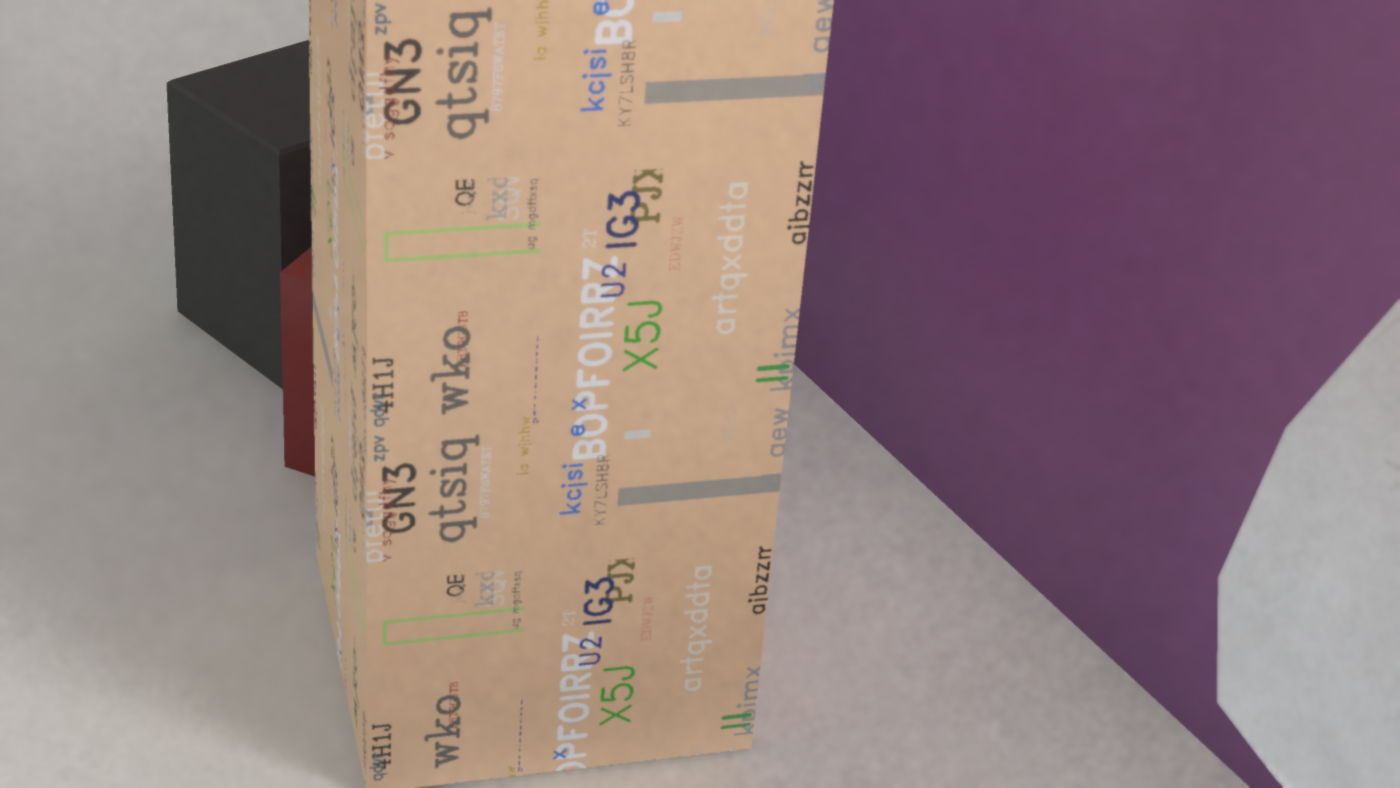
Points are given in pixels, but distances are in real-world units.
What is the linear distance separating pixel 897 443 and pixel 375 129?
0.19 meters

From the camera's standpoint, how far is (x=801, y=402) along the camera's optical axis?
0.54m

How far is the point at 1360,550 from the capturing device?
0.25 m

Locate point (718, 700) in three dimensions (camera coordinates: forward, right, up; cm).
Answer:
(42.9, 0.3, -5.3)

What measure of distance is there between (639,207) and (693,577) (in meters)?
0.07

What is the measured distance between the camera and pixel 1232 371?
0.42 meters

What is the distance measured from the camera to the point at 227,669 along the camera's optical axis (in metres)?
0.45

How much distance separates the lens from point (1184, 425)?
17.05 inches

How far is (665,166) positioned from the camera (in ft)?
1.21

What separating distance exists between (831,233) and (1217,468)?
0.401 feet

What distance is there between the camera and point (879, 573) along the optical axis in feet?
1.59

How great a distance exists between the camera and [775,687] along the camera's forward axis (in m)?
0.45

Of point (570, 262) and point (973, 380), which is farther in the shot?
point (973, 380)

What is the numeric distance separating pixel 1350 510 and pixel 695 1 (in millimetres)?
140

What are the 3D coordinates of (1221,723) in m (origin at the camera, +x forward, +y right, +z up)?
(0.443, 0.093, -0.059)

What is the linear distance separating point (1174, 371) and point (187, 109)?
21.4cm

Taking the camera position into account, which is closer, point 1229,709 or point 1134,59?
point 1229,709

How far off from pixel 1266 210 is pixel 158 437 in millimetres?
232

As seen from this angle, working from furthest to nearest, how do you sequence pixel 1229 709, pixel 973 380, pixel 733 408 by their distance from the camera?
pixel 973 380
pixel 733 408
pixel 1229 709

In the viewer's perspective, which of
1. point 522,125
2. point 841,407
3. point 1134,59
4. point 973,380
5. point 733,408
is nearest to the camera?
point 522,125

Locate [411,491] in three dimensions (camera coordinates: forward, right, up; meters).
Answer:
(0.389, -0.045, -0.015)

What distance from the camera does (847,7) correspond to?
498 millimetres
